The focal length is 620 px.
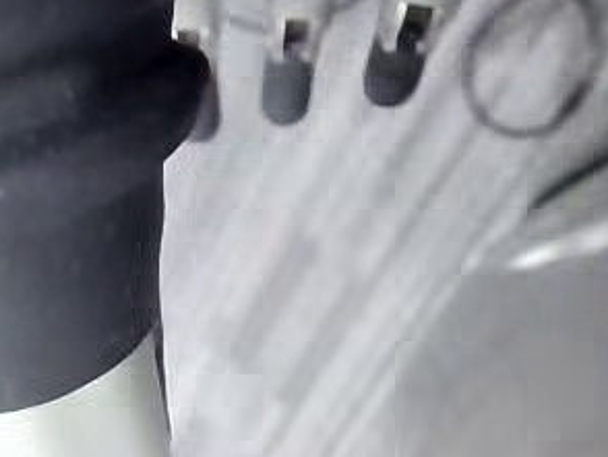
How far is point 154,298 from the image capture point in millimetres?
70

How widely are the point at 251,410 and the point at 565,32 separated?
1.624ft

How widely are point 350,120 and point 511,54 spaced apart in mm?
156

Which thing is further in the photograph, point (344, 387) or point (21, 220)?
point (344, 387)

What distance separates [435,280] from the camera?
61.4 centimetres

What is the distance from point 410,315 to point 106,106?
0.595 metres

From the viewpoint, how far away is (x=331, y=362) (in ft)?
2.182

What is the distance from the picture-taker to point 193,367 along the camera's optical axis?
0.732m

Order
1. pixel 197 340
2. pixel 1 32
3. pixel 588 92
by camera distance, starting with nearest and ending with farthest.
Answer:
pixel 1 32
pixel 588 92
pixel 197 340

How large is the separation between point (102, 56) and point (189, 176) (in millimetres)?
658

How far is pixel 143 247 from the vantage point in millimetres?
63

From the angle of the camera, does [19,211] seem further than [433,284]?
No

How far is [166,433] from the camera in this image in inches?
3.13

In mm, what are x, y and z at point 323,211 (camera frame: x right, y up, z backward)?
(22, 18, -645)

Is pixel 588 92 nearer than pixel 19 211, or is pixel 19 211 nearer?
pixel 19 211

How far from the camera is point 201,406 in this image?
0.734 m

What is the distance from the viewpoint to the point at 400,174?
61.4 cm

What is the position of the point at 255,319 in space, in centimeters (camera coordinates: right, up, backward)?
(-5.2, -10.0, -69.2)

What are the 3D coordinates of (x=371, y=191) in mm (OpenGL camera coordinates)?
(68, 38, -625)

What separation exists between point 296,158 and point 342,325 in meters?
0.179

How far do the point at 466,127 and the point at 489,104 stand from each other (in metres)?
0.028

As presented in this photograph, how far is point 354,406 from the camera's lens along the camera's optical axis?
66.1cm

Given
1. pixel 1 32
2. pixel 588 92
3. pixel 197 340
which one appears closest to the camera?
pixel 1 32
